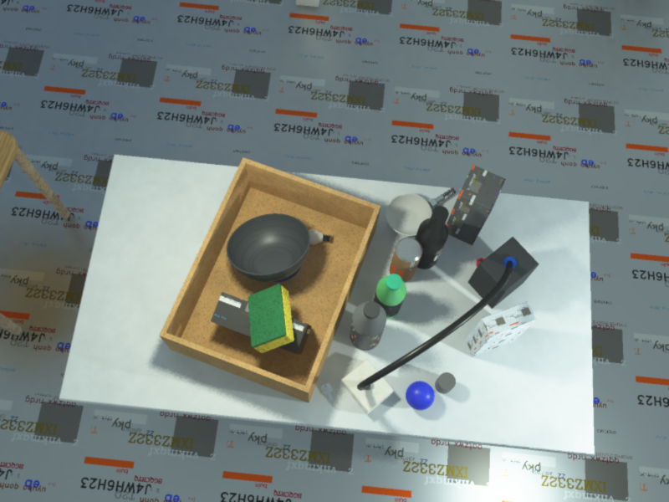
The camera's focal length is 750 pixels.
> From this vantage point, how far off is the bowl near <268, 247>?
1.54 m.
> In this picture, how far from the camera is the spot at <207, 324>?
1.53 m.
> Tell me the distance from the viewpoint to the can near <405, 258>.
1.45 m.
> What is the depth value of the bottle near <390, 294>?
1.42 m.
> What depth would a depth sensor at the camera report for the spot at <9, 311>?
2.20 m.
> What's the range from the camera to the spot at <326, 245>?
1.60 m.
